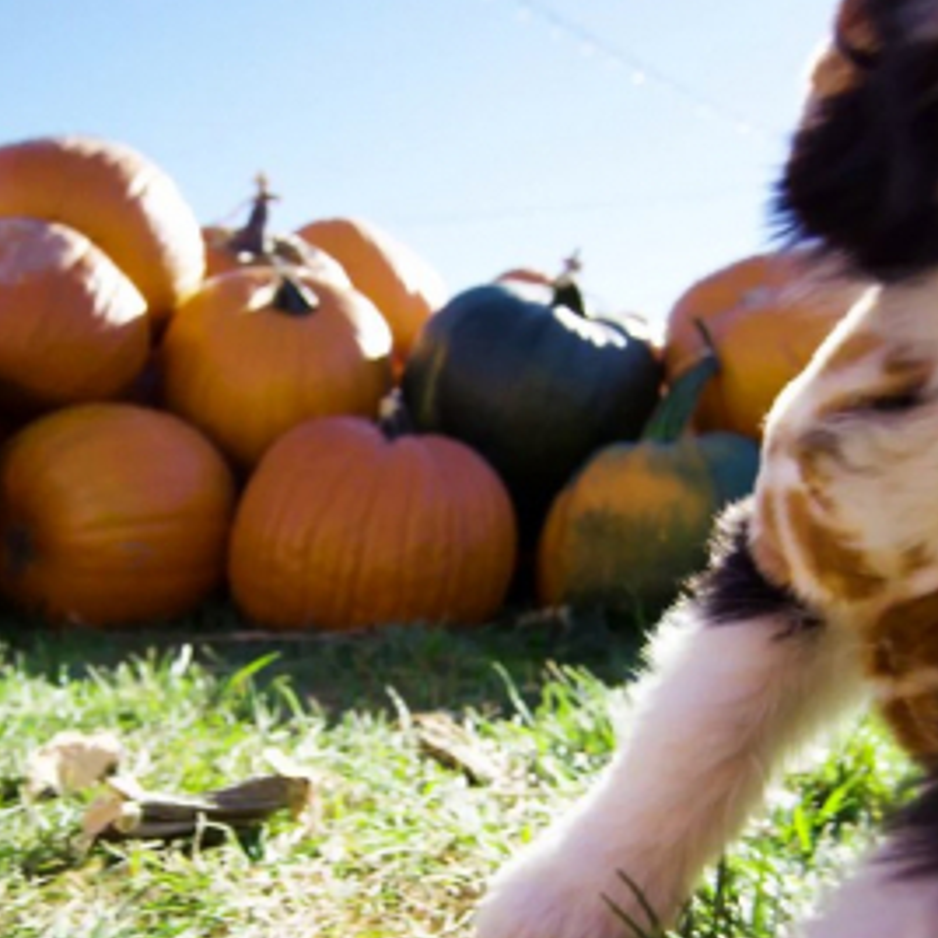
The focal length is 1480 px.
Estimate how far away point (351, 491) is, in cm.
124.2
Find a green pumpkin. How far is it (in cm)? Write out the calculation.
Location: (530, 383)
Opposite edges: (404, 369), (659, 393)
Size in pixels = √((659 - 404)² + (393 - 369)²) = 256 px
True size ≈ 24.1 cm
Distance = focal length · true size / size in pixels = 1480 · 24.1 / 256 = 139.3 cm
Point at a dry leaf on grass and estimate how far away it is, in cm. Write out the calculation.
Location: (194, 813)
Opposite edges: (85, 820), (309, 796)
Size in pixels = √((309 - 85)² + (820 - 796)²) = 225 px
True size ≈ 9.9 cm
Distance = focal length · true size / size in pixels = 1480 · 9.9 / 225 = 65.1 cm
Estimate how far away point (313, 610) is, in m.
1.248
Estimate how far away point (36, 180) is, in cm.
145.7
